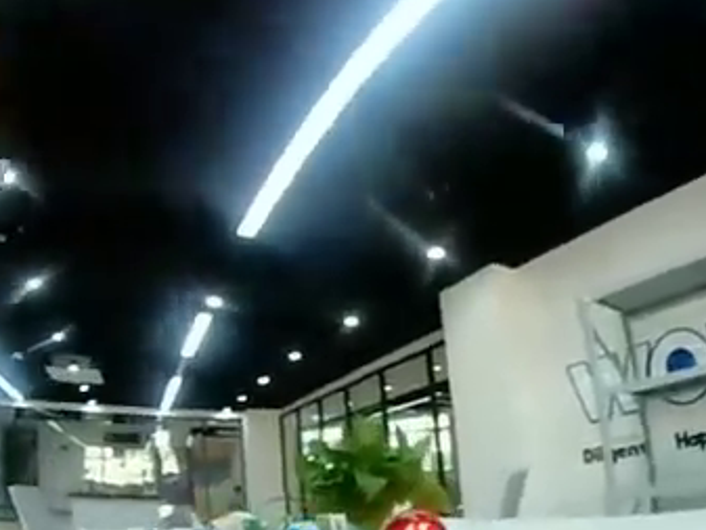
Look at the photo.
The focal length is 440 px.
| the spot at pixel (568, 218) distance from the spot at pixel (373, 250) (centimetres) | 164 |
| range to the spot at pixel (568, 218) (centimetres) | 309 |
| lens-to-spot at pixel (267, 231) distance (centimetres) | 358 |
